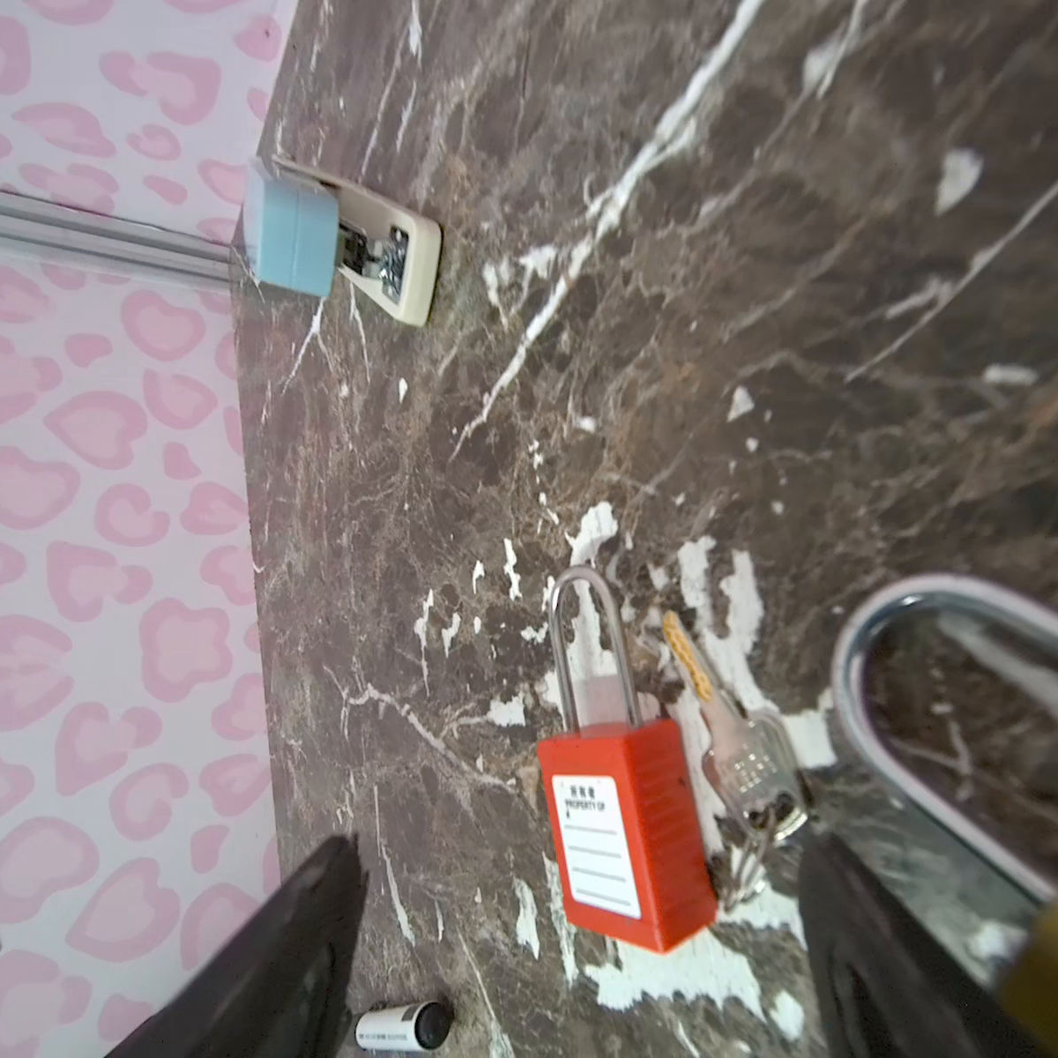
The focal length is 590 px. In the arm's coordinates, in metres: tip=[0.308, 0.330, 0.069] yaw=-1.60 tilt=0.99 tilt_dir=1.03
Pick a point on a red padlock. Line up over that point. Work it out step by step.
Red padlock: pixel (617, 780)
Spot straight below the gripper: (772, 774)
Gap right in the picture ≈ -0.031 m
Gap up in the picture ≈ -0.007 m
Picture right, in the arm's axes = (cos(yaw), sin(yaw)) = (cos(-1.60), sin(-1.60)) = (-0.029, -1.000)
Picture up, in the arm's axes = (-sin(yaw), cos(yaw)) = (1.000, -0.029)
Move = gap right × picture right + gap up × picture up = -0.031 × (-0.029, -1.000) + (-0.007) × (1.000, -0.029) = (-0.006, 0.031) m
Target = tip + move = (0.308, 0.330) + (-0.006, 0.031) = (0.302, 0.361) m
Length of the move = √((-0.006)² + 0.031²) = 0.032 m
Already lined up (within 0.02 m)? 0.032 ≥ 0.02, so no
